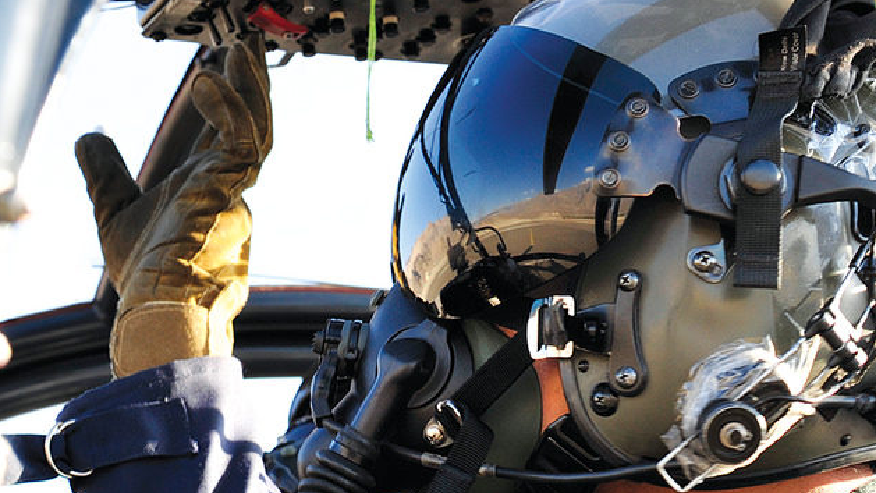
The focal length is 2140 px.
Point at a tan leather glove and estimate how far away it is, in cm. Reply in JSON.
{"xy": [183, 224], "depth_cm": 133.3}
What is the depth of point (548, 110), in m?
1.053
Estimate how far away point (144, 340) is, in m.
1.305
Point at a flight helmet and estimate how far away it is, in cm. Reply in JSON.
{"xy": [709, 215], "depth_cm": 100.5}
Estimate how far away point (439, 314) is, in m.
1.092
